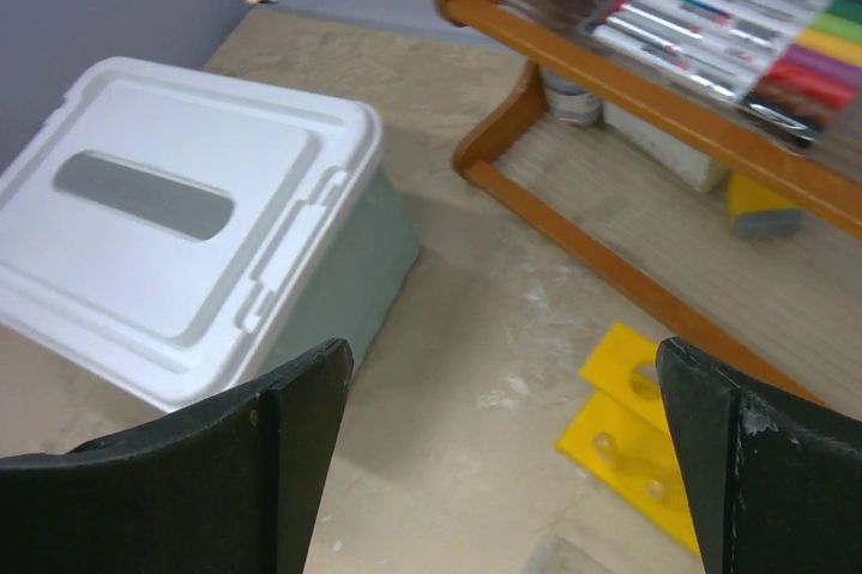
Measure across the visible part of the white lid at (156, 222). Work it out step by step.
Physical size ≈ 20.3 cm
Endpoints: (77, 362), (238, 80)
Size in pixels = √((238 − 77)² + (362 − 80)²) = 325 px
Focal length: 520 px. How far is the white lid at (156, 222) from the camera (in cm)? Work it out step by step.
Distance = focal length × physical size ÷ size in pixels = 520 × 20.3 ÷ 325 = 32.5 cm
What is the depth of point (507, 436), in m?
0.375
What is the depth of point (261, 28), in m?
0.652
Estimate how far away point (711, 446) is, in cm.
11.2
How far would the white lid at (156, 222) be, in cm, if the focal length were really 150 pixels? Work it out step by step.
Distance = focal length × physical size ÷ size in pixels = 150 × 20.3 ÷ 325 = 9.4 cm
